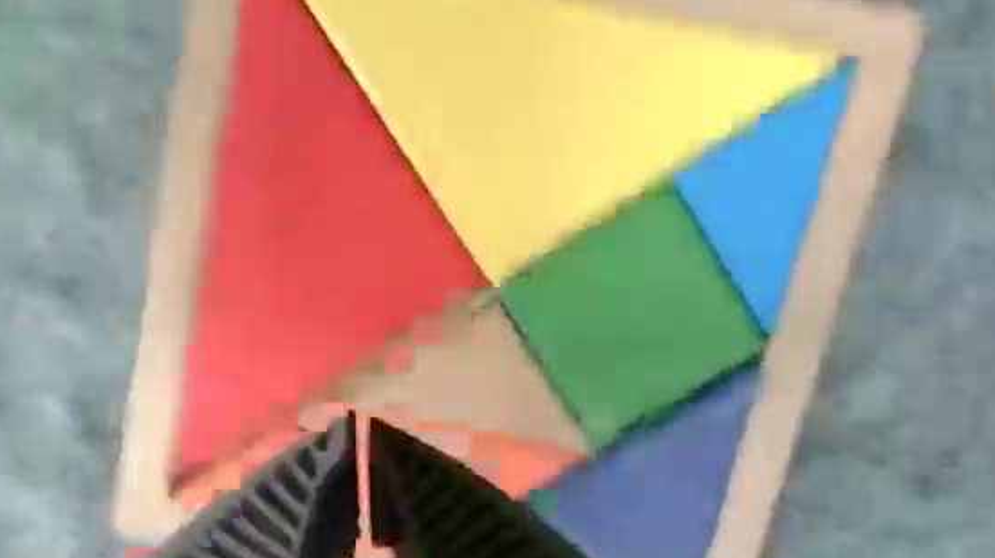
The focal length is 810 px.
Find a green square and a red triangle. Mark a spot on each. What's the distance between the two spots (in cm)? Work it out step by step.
Green square: pixel (632, 316), depth ≈ 14.5 cm
Red triangle: pixel (331, 246), depth ≈ 14.7 cm
Gap in the image plane ≈ 5.5 cm
Depth gap = 14.7 - 14.5 = 0.2 cm
Distance = √(gap in the image plane² + depth gap²) = √(5.5² + 0.2²) = 5.5 cm
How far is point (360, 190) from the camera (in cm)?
14.4
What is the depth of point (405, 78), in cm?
13.9
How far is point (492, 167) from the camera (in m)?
0.141
